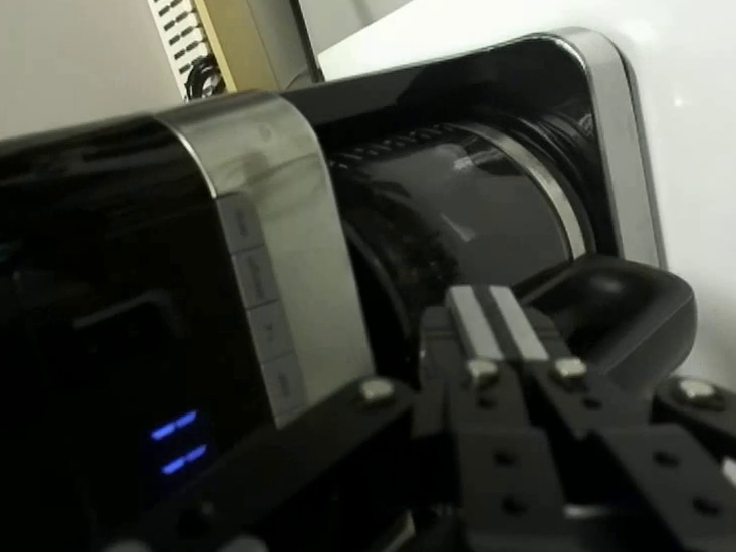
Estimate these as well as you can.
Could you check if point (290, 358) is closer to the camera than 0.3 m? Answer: yes
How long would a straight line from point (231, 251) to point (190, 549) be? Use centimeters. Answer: approx. 12.2 cm
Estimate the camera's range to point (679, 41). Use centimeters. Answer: approx. 36.7 cm
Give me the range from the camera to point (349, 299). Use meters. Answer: approx. 0.233 m
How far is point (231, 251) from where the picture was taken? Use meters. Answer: approx. 0.200 m
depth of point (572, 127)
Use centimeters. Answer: approx. 37.1 cm
